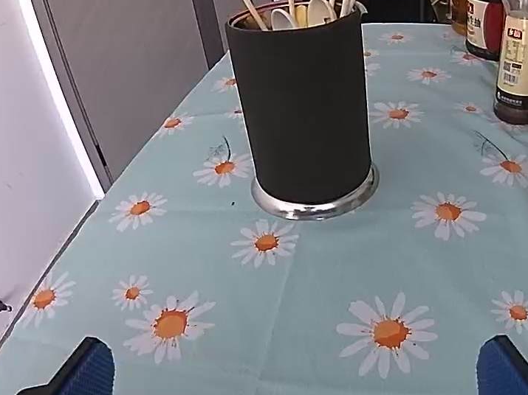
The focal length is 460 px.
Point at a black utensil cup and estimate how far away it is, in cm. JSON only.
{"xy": [299, 79], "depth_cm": 31.7}
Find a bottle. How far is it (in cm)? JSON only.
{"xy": [517, 89], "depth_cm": 44.0}
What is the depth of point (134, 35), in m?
1.44
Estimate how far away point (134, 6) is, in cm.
136.7
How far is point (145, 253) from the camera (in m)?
0.38
